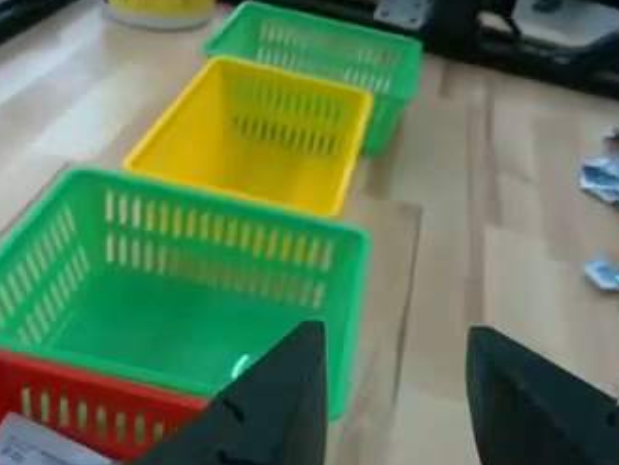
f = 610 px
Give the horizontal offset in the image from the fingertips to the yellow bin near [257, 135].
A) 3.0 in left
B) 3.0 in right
A
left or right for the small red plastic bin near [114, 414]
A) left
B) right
A
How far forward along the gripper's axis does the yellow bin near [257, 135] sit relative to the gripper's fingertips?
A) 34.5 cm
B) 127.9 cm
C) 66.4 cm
A
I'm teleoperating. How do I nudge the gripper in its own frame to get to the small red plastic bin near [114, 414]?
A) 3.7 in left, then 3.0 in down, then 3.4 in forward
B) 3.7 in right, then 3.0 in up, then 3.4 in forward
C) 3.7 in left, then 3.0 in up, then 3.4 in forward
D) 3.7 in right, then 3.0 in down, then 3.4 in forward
A
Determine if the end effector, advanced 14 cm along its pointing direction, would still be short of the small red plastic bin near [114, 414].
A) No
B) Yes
A
